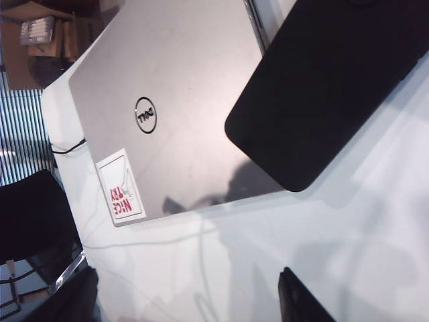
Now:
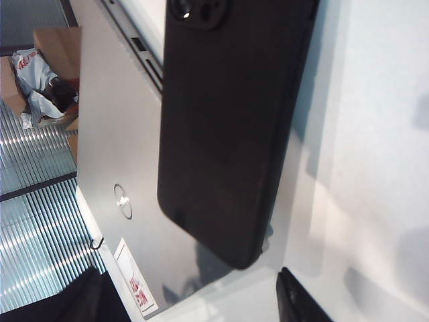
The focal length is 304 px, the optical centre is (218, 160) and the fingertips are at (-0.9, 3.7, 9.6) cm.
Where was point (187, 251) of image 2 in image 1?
[221, 172]
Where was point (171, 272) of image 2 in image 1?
[186, 188]
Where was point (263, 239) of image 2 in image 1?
[320, 173]
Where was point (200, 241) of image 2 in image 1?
[260, 165]
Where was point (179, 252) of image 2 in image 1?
[208, 172]
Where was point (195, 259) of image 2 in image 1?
[228, 180]
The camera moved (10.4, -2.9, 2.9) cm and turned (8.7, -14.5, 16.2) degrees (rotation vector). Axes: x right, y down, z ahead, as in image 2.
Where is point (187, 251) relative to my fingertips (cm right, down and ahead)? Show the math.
Same point in image 1: (221, 172)
Lens distortion: small
Without the rotation = (221, 172) rotated by (-8.7, 14.5, -16.2) degrees = (310, 207)
Shift in x = 310 − 187 = 123 px
Pixels from centre = 310 − 218 = 92 px
Depth = (focal length × move right − pixels from centre × move ahead) ÷ shift = (304 × 10.4 − 92 × 2.9) ÷ 123 = (3161.6 − 266.8) ÷ 123 = 2894.8 ÷ 123 = 23.5 cm
Right of the camera = (x − centre x) × depth ÷ focal length = (187 − 218) × 23.5 ÷ 304 = -2.4 cm
Down from the camera = (y − centre y) × depth ÷ focal length = (251 − 160) × 23.5 ÷ 304 = 7.0 cm
Offset = (right, down, depth) − fingertips = (-2.4, 7.0, 23.5) − (-0.9, 3.7, 9.6) = (-1.5, 3.3, 13.9) cm
Would closing now pinch that exact spot? no
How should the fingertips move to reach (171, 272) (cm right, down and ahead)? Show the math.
Same point in image 1: (186, 188)
Lens distortion: small
Without the rotation = (186, 188) rotated by (-8.7, 14.5, -16.2) degrees = (279, 233)
Shift in x = 279 − 171 = 108 px
Pixels from centre = 279 − 218 = 61 px
Depth = (focal length × move right − pixels from centre × move ahead) ÷ shift = (304 × 10.4 − 61 × 2.9) ÷ 108 = (3161.6 − 176.9) ÷ 108 = 2984.7 ÷ 108 = 27.6 cm
Right of the camera = (x − centre x) × depth ÷ focal length = (171 − 218) × 27.6 ÷ 304 = -4.3 cm
Down from the camera = (y − centre y) × depth ÷ focal length = (272 − 160) × 27.6 ÷ 304 = 10.2 cm
Offset = (right, down, depth) − fingertips = (-4.3, 10.2, 27.6) − (-0.9, 3.7, 9.6) = (-3.4, 6.5, 18.0) cm
Would closing now pinch that exact spot? no
